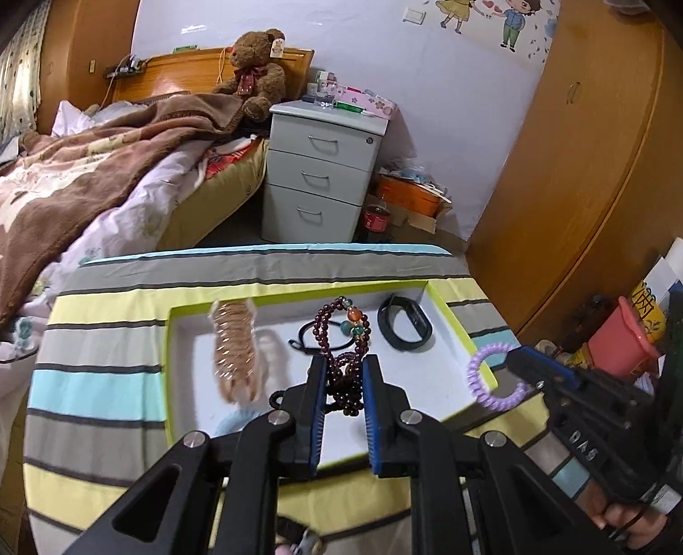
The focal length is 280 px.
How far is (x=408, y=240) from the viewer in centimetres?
125.6

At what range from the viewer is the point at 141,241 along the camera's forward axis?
0.44 meters

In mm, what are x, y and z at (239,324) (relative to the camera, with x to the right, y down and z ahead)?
(-76, 35, 195)

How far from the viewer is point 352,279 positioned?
1.102ft

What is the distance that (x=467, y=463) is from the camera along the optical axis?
5.6 cm

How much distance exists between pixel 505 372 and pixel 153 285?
418 millimetres

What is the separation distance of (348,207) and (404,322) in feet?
2.54

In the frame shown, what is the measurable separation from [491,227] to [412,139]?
1.845ft

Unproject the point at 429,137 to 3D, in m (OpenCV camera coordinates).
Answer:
(0.421, -0.682, 1.173)

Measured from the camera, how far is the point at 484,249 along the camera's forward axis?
1199 millimetres

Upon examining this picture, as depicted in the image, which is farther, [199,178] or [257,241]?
[257,241]

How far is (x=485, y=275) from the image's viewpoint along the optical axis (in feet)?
3.68

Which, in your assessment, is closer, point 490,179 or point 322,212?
point 322,212

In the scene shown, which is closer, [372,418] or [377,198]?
[372,418]

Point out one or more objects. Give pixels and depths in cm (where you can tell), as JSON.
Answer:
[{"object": "white tray", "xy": [451, 315], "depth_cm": 28.2}, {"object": "dark red bead bracelet", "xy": [347, 347]}, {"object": "pale comb clip", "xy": [234, 347], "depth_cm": 18.1}]

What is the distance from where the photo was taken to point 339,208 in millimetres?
1016

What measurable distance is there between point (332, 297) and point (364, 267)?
0.314 feet

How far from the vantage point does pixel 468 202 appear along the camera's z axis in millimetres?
1329
